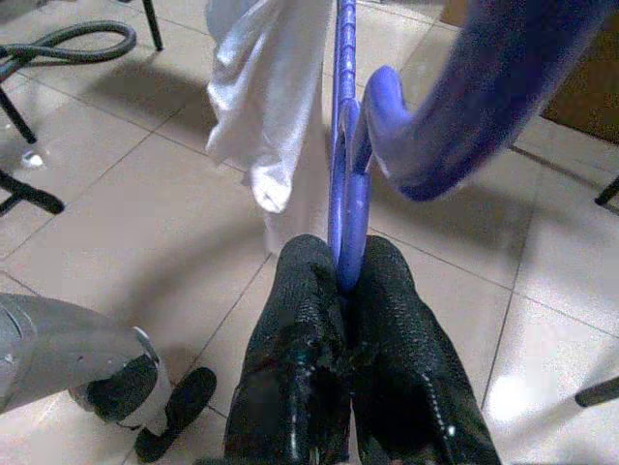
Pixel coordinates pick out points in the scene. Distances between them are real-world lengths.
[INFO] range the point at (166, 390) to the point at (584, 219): 109 cm
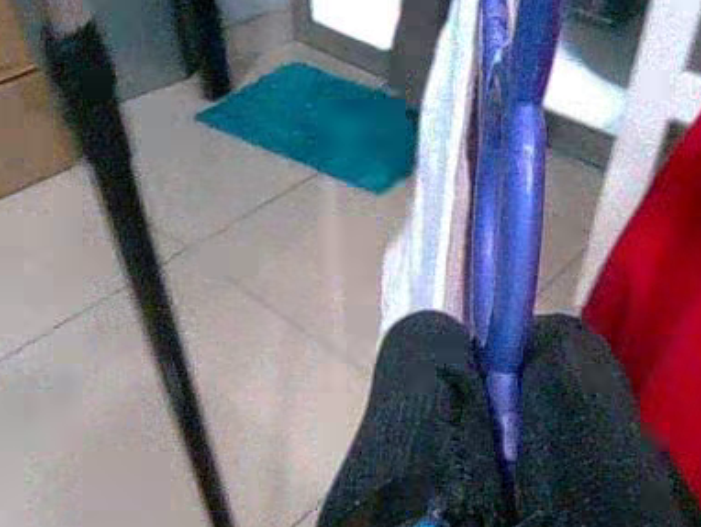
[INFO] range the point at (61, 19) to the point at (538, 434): 39 cm
